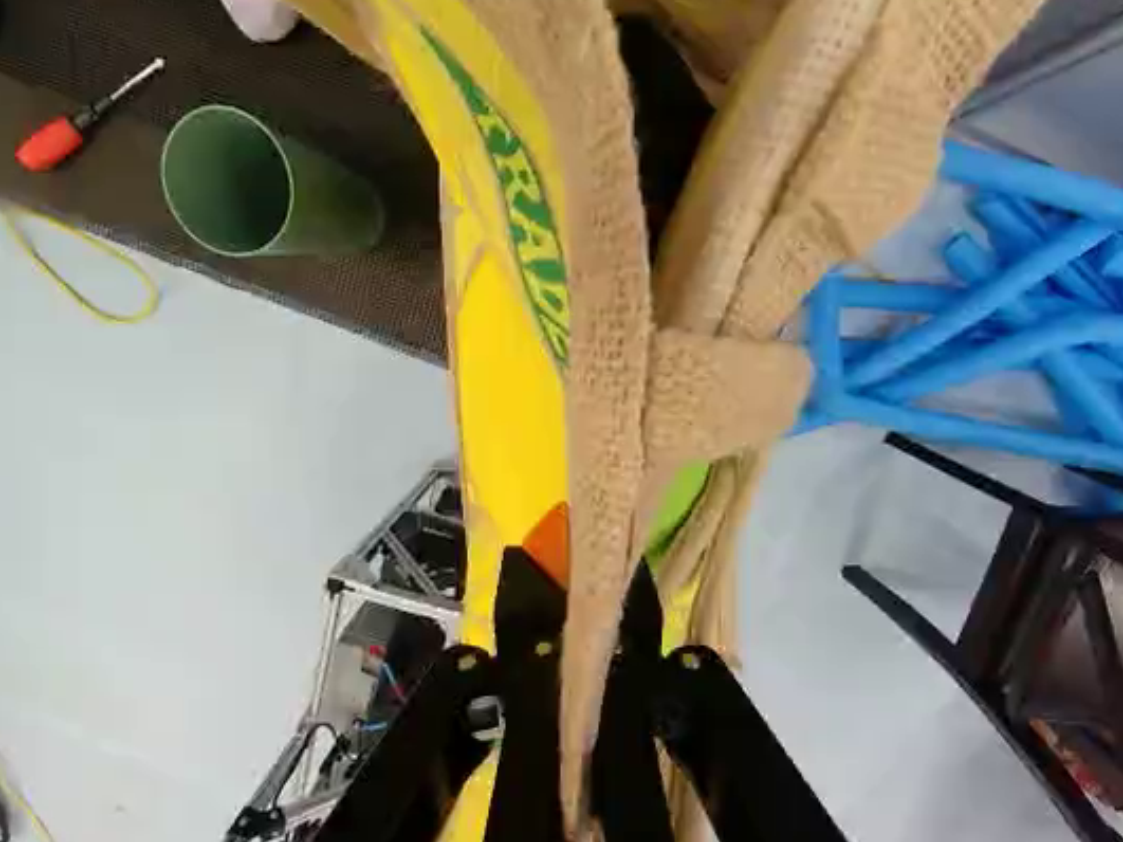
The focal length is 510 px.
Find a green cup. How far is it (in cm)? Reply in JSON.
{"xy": [248, 191], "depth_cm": 38.3}
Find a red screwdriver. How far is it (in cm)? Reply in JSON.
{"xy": [60, 138], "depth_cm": 44.6}
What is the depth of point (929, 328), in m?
0.964
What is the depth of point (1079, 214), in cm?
84.4
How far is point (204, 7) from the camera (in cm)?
42.9
